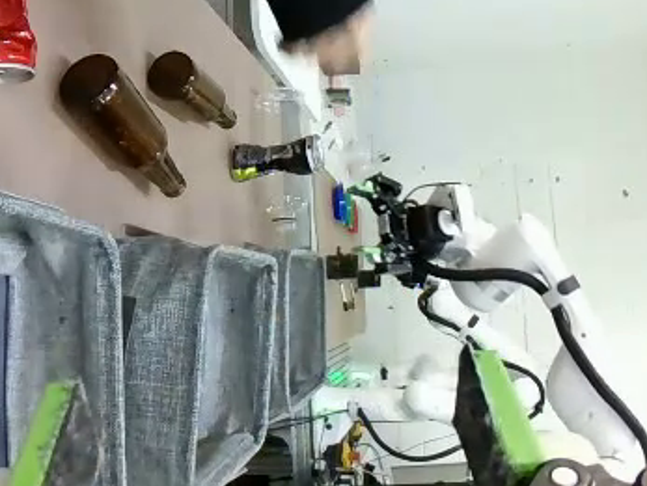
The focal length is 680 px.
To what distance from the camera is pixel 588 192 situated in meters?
3.525

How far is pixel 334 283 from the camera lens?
2.331 meters

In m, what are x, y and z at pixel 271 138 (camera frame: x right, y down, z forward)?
(-0.091, -0.184, 1.178)

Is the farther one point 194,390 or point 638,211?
point 638,211

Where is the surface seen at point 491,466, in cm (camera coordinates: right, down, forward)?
(3.2, 4.2, 12.1)

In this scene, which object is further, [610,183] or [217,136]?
[610,183]

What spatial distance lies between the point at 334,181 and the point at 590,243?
5.843 ft

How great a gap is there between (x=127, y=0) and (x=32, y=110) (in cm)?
22.4

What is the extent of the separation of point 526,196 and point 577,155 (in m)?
0.366

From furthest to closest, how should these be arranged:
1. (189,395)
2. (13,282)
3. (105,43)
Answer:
(105,43), (189,395), (13,282)

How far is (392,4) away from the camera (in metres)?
3.264

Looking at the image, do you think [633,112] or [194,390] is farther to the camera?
[633,112]

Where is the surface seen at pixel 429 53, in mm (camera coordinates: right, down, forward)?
(623, -1080, 3747)

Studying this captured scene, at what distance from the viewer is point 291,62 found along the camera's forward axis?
1.446 metres

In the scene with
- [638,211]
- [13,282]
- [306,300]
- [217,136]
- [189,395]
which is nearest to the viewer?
[13,282]

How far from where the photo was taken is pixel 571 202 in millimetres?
3546

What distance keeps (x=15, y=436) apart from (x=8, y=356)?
57mm

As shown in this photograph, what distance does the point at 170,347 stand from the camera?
1.638ft

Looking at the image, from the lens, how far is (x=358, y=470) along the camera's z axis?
2.491 m

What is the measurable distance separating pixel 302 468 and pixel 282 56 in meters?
1.262

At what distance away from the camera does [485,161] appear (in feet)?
12.075

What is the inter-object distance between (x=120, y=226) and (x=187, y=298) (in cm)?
14.3

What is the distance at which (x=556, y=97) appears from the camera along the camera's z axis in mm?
3587
